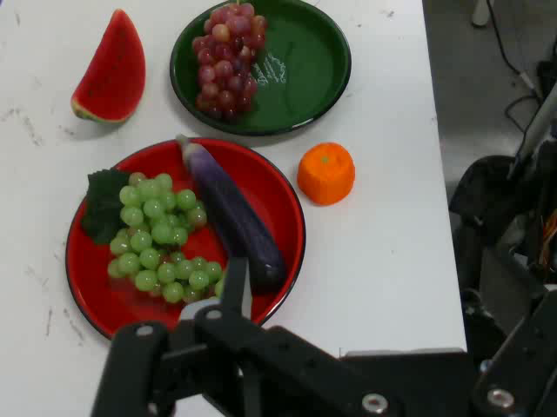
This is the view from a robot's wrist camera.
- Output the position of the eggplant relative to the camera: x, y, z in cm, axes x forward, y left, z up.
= (51.9, 3.2, -3.0)
